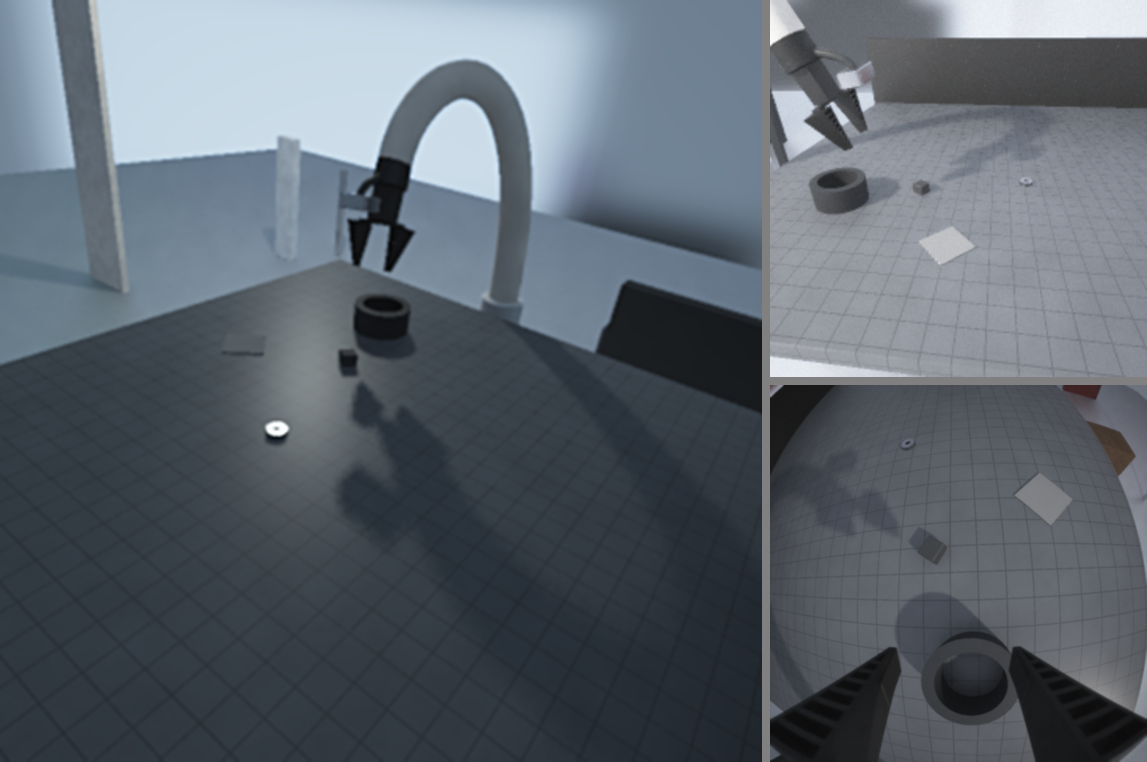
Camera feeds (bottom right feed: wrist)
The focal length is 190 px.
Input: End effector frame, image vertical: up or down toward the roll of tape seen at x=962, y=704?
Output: Down.
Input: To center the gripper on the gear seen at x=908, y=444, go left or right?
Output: Left.
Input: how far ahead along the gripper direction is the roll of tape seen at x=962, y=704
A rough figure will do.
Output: 65 millimeters.
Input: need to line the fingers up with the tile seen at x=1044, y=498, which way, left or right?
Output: Right.
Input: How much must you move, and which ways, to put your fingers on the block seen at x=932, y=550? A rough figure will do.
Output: 26 millimeters to the left, 48 millimeters up, 140 millimeters forward.
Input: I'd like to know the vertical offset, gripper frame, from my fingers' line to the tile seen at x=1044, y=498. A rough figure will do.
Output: 124 millimeters up.
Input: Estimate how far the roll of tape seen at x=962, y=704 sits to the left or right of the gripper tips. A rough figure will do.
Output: 9 millimeters to the right.
